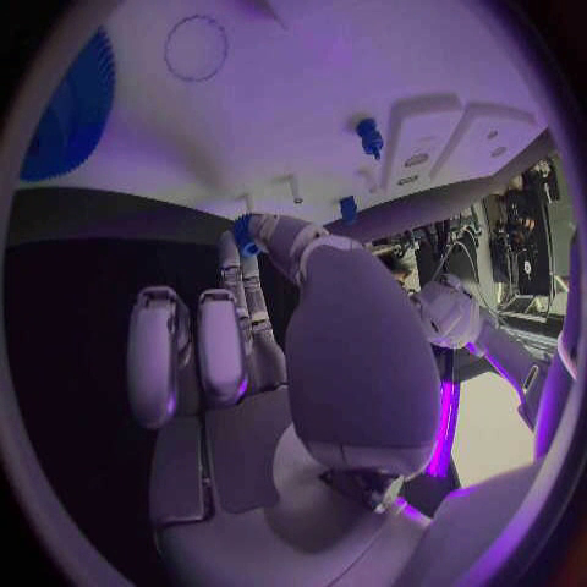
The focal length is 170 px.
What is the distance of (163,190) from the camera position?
90 mm

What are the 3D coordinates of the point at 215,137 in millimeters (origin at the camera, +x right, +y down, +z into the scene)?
(-40, -69, 71)

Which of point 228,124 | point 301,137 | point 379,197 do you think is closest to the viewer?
point 228,124

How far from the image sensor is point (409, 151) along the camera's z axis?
10.2cm

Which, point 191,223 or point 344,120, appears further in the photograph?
point 191,223

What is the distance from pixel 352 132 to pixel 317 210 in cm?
12.5

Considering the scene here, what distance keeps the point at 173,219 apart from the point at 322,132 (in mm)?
149

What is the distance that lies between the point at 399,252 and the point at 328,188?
1.509 meters

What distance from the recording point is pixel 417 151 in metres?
0.100

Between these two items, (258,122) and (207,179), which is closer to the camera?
(258,122)

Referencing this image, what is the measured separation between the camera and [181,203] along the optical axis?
11.3 centimetres

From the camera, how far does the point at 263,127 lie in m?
0.076

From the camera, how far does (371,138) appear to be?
8.1 centimetres

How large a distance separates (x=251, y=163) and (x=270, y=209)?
76 mm

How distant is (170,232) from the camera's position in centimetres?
15.7

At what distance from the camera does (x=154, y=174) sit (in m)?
0.074

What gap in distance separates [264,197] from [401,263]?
1.820m

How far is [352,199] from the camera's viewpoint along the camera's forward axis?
7.45 inches

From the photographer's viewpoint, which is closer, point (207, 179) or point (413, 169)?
point (207, 179)

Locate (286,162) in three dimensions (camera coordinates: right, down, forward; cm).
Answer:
(-0.1, -7.9, 10.9)

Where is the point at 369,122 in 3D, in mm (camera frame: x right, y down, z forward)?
(54, -89, 78)

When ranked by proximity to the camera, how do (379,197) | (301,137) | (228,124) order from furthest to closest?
(379,197)
(301,137)
(228,124)

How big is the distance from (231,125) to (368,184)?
15.8cm
